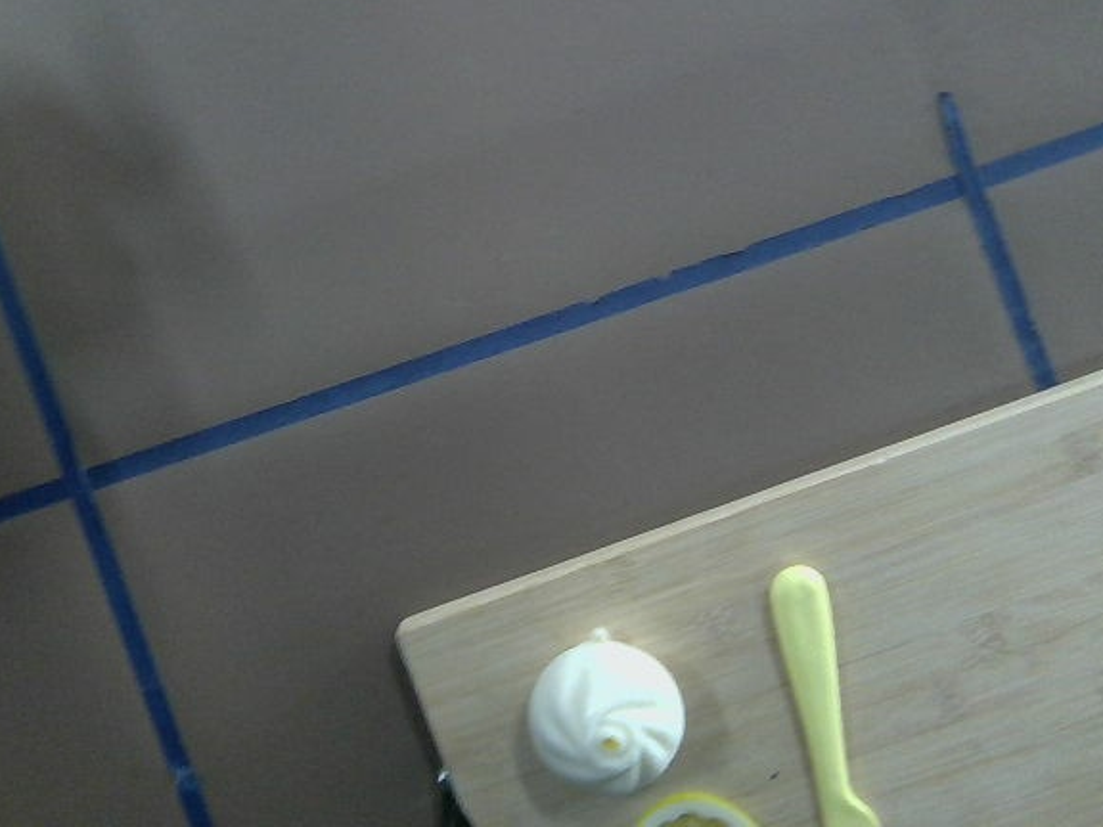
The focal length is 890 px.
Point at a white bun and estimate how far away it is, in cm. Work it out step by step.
Location: (607, 715)
Edges: (536, 680), (676, 753)
Size in the image = √((676 - 536)² + (753 - 680)²) = 158 px
True size ≈ 6.0 cm
Depth = focal length · true size / size in the image = 890 · 6.0 / 158 = 33.8 cm
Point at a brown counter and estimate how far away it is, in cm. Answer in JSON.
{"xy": [496, 138], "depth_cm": 37.7}
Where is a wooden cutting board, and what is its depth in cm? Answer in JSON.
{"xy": [994, 559], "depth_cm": 35.7}
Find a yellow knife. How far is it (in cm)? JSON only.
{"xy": [814, 674], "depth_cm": 35.7}
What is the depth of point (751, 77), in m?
0.37
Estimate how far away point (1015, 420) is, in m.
0.36
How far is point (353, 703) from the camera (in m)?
0.38
